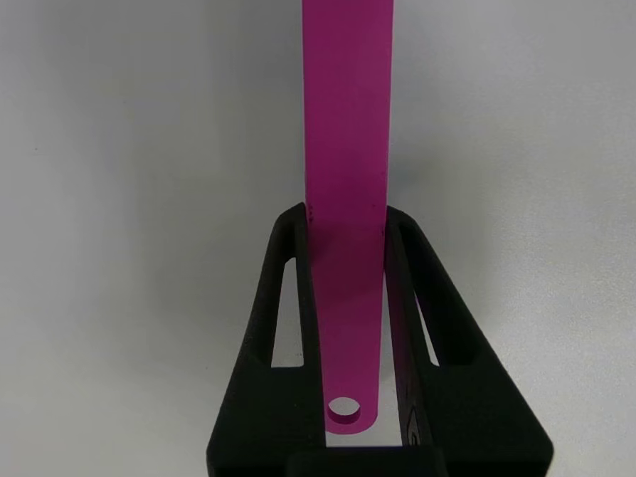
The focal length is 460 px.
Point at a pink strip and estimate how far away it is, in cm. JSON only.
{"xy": [348, 129], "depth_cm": 10.7}
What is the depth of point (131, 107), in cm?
13.7
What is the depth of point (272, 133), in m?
0.134
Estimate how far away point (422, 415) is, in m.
0.074
